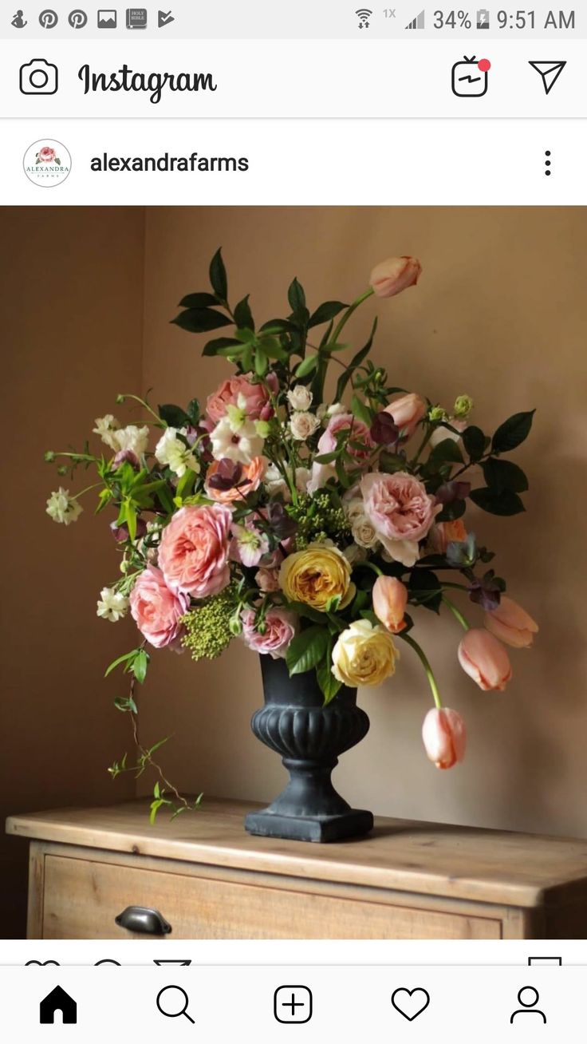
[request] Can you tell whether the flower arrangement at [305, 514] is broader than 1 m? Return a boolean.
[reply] False
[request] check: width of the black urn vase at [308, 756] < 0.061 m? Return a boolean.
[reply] False
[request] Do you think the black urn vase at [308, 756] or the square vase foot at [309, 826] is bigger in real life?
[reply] In real life, the black urn vase.
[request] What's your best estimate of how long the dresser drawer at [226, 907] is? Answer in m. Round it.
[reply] I'd put the dresser drawer at [226, 907] at 0.5 m.
